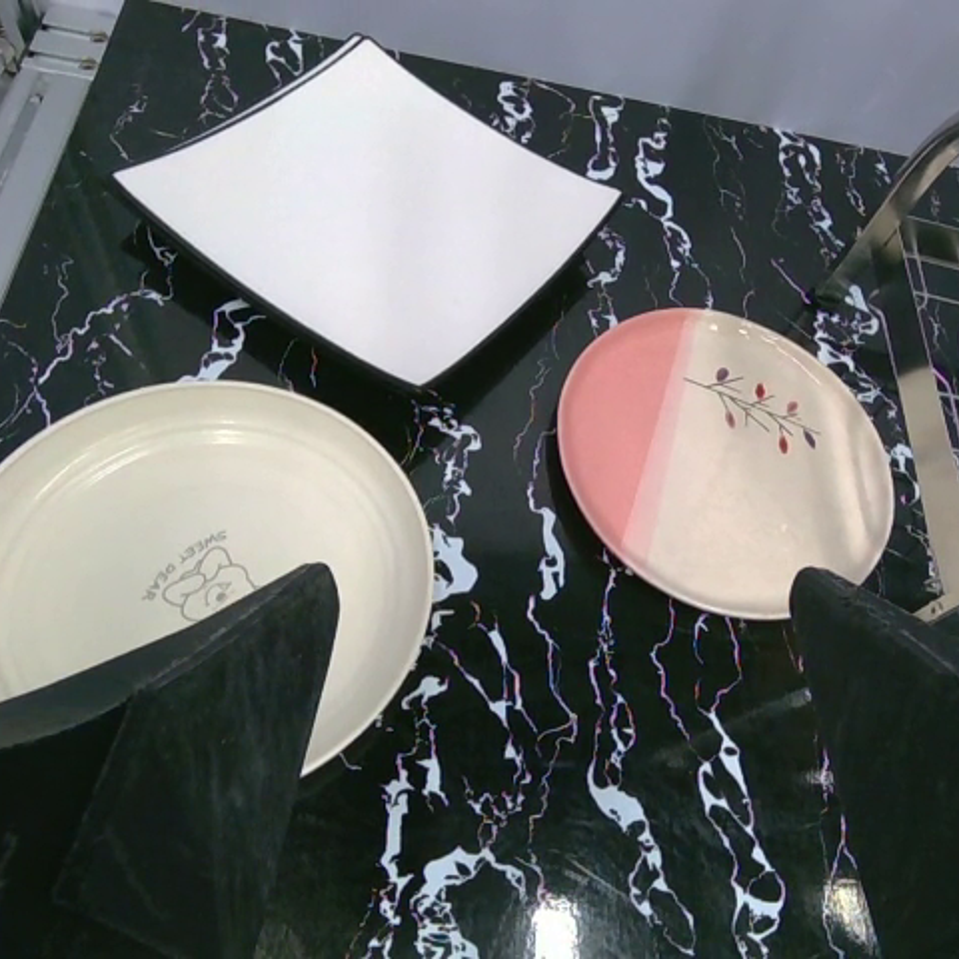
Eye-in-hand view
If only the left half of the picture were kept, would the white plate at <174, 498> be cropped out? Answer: no
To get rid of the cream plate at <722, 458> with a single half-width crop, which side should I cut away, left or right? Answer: right
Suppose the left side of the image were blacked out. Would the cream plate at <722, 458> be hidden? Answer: no
